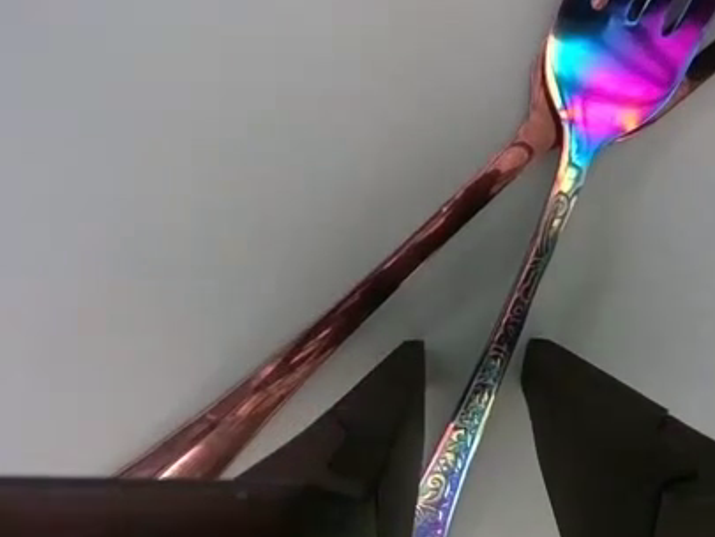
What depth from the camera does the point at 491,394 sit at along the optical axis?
108 millimetres

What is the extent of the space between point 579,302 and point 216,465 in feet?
0.259

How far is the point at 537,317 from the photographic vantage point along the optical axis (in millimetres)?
105

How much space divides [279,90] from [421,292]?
4.5 centimetres

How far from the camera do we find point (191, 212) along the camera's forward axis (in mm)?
112

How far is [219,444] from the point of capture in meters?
0.119

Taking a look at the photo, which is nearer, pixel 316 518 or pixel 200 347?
pixel 316 518

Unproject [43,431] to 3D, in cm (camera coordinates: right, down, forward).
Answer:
(-6.6, 3.4, 12.8)

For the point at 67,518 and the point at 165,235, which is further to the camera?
the point at 165,235

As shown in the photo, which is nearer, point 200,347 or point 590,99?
point 590,99

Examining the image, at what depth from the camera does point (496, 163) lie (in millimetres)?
100

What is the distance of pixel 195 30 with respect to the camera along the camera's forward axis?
0.344 feet

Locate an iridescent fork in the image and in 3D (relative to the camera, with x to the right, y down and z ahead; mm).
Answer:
(602,71), at (41, -33, 91)

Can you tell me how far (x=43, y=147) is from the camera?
11.5cm

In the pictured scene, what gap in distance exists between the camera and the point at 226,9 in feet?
0.339

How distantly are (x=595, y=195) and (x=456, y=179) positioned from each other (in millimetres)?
25

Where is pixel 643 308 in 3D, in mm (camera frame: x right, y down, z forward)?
(53, 7, 101)

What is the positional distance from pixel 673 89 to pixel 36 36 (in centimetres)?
11.4
